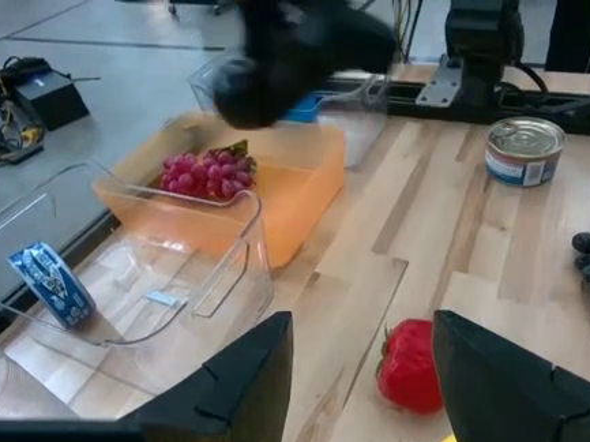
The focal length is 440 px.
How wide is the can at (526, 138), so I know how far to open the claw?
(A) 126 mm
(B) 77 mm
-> B
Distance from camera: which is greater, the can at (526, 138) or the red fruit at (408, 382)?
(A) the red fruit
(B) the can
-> B
